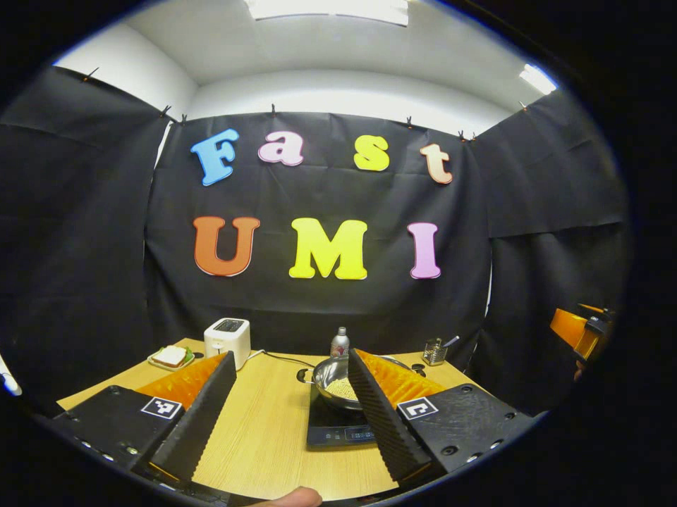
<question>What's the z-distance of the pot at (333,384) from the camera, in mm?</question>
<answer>Somewhere near 463 mm.</answer>
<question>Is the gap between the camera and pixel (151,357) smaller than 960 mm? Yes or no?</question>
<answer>yes</answer>
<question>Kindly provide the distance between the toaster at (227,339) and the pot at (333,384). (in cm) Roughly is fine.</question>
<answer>~34 cm</answer>
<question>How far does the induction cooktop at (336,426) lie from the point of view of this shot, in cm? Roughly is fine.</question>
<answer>The depth is 33 cm.</answer>
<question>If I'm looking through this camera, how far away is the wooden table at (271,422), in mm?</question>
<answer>That's 354 mm.</answer>
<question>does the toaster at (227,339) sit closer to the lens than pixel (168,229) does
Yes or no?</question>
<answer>yes</answer>
